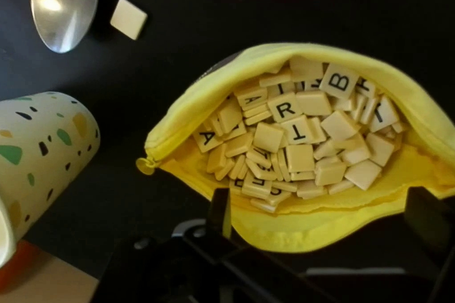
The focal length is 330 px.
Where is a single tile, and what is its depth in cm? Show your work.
Position in the image: (129, 19)
Edges: (114, 10), (142, 28)
Size in pixels = √((142 − 114)² + (28 − 10)²) = 33 px
Physical size ≈ 2.1 cm
Distance from the camera = focal length × physical size ÷ size in pixels = 330 × 2.1 ÷ 33 = 21.0 cm
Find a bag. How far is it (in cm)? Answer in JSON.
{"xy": [310, 236], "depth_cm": 20.8}
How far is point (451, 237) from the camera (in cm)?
12.5
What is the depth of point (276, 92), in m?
0.201
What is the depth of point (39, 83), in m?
0.241
